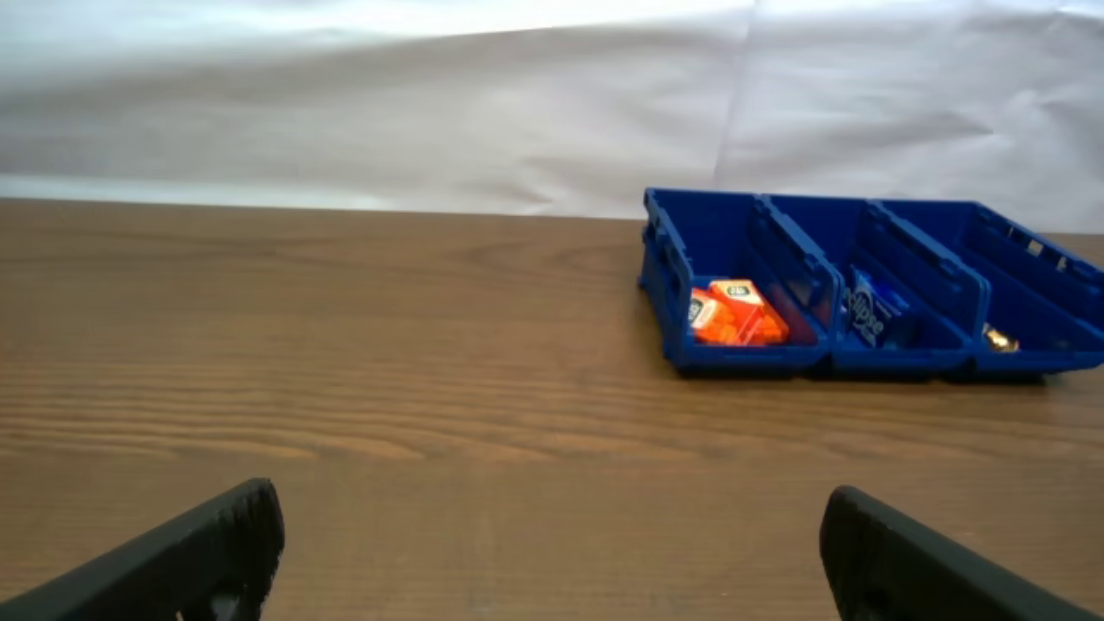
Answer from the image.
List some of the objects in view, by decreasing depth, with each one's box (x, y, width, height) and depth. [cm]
blue plastic bin: [640, 188, 202, 185], 48.6 cm
gold wrapped candy: [983, 323, 36, 29], 40.7 cm
blue plastic bin: [878, 200, 226, 174], 40.4 cm
blue packet: [844, 266, 72, 82], 40.0 cm
orange snack packet: [709, 279, 79, 66], 39.8 cm
orange snack packet: [688, 288, 76, 59], 38.5 cm
blue plastic bin: [762, 195, 226, 179], 38.4 cm

